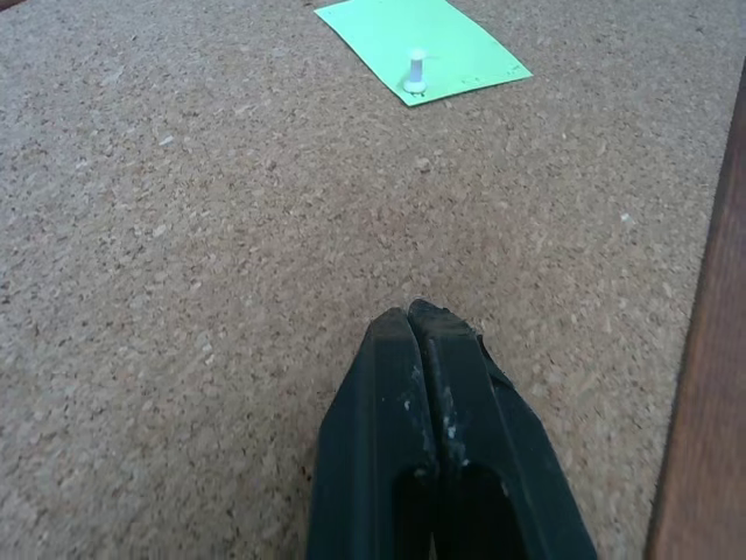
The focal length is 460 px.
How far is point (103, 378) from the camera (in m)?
0.097
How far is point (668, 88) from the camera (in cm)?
16.1
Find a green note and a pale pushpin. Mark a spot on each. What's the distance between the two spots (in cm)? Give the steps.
Green note: pixel (464, 58), depth ~ 16.6 cm
Pale pushpin: pixel (415, 84), depth ~ 15.3 cm
Difference in the image plane ~ 2.5 cm
Depth difference = 16.6 - 15.3 = 1.3 cm
Straight-line distance = sqrt(difference in the image plane**2 + depth difference**2) = sqrt(2.5**2 + 1.3**2) = 2.8 cm
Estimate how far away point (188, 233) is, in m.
0.119
